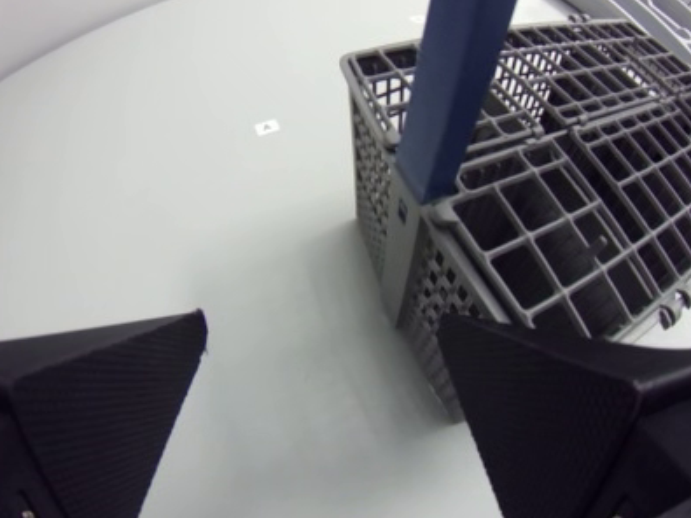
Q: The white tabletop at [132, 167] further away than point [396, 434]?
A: Yes.
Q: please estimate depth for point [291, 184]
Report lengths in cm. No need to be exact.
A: 27 centimetres.
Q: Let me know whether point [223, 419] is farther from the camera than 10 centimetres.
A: Yes.
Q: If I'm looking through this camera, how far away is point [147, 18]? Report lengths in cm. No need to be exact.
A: 43 centimetres from the camera.
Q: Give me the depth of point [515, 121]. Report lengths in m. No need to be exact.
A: Maybe 0.13 metres.
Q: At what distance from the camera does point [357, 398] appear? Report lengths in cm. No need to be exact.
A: 20 centimetres.
